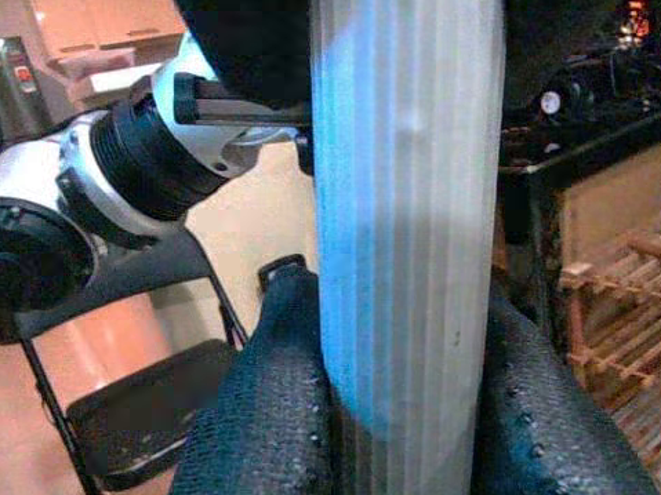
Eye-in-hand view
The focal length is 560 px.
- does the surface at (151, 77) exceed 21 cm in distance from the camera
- Yep.
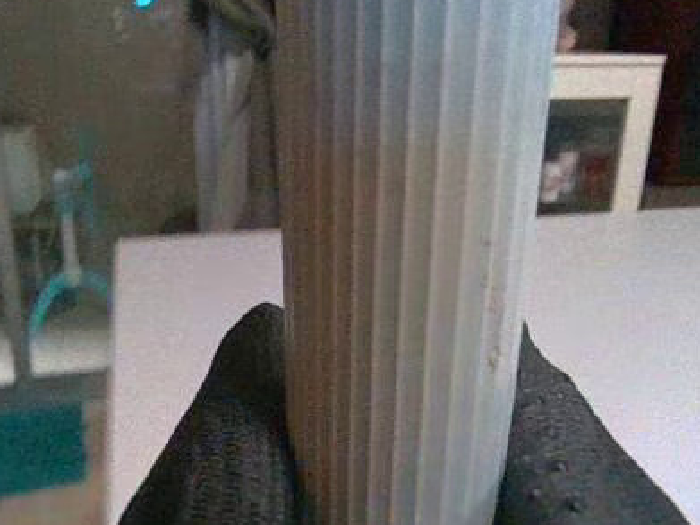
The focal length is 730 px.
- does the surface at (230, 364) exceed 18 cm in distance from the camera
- Nope.
